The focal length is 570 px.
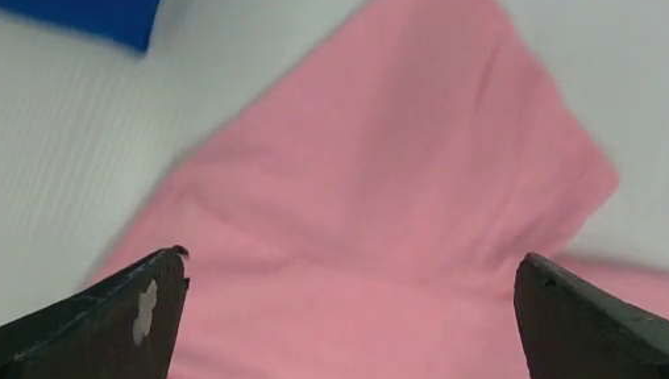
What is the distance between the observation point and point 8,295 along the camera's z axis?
291mm

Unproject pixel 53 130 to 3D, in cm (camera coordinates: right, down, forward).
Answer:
(-13.6, -2.8, 27.7)

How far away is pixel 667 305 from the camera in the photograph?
340 millimetres

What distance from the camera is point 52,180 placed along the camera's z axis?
28.1 centimetres

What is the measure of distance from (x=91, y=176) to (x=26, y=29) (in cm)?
7.4

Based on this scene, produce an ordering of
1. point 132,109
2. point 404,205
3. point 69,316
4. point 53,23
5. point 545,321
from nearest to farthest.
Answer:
point 69,316, point 545,321, point 53,23, point 132,109, point 404,205

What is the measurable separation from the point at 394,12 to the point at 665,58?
0.506ft

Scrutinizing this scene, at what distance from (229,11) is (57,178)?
0.387 ft

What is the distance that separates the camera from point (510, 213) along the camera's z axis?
31.4 centimetres

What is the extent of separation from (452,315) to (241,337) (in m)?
0.119

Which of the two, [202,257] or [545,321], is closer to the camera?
[545,321]

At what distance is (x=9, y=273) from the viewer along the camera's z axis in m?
0.289

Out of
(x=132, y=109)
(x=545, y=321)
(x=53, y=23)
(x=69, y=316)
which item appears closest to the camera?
(x=69, y=316)

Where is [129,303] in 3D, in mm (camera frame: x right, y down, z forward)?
(-41, 23, 114)

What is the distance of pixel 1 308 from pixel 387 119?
0.221 meters

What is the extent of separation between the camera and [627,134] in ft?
1.029

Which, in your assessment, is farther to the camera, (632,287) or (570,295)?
(632,287)

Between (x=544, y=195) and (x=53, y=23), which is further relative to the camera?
(x=544, y=195)

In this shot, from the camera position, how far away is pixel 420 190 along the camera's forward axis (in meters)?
0.305

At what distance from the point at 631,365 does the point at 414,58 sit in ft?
0.740

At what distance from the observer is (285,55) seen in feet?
0.927

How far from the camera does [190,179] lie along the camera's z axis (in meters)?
0.290

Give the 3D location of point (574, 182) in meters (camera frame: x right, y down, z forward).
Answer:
(0.134, -0.004, 0.315)
